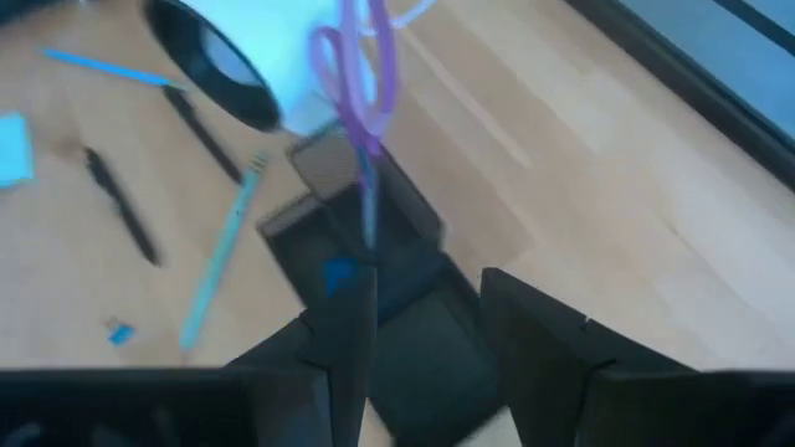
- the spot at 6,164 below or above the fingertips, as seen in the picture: above
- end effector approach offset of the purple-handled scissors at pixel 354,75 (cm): 16.0
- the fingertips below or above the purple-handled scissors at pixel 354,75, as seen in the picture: below
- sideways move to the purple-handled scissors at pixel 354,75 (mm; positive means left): 35
